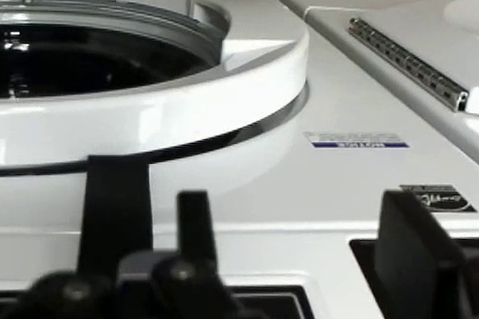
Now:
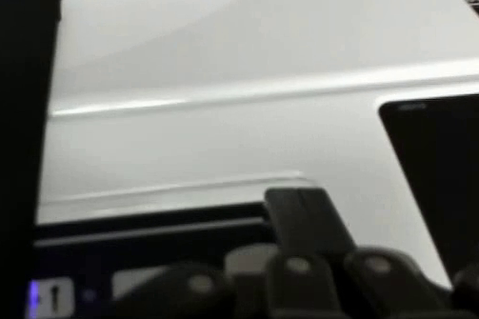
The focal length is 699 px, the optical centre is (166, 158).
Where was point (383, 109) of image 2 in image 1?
[351, 242]
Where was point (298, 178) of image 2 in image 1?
[304, 275]
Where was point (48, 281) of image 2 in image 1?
hidden
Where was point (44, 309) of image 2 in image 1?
out of view
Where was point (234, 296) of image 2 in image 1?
on the gripper
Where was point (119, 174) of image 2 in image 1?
hidden
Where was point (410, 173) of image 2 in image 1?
[368, 277]
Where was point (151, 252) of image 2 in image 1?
hidden
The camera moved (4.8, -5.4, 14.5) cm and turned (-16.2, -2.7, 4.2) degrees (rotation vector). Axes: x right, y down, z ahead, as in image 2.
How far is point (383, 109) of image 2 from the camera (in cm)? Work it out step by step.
Same point in image 1: (351, 242)
Lens distortion: small
With the camera's turn undone = (351, 242) rotated by (16.2, 2.7, -4.2) degrees = (387, 27)
Shift in y = 27 - 109 = -82 px
Pixels from centre = 27 - 158 = -131 px
Depth = (focal length × move down - pixels from centre × move ahead) / shift = (699 × (-5.4) - (-131) × 14.5) / (-82) = (-3774.6 - (-1899.5)) / (-82) = -1875.1 / (-82) = 22.9 cm
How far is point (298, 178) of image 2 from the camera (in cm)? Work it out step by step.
Same point in image 1: (304, 275)
Lens distortion: small
With the camera's turn undone = (304, 275) rotated by (16.2, 2.7, -4.2) degrees = (339, 64)
Shift in y = 64 - 178 = -114 px
Pixels from centre = 64 - 158 = -94 px
Depth = (focal length × move down - pixels from centre × move ahead) / shift = (699 × (-5.4) - (-94) × 14.5) / (-114) = (-3774.6 - (-1363)) / (-114) = -2411.6 / (-114) = 21.2 cm
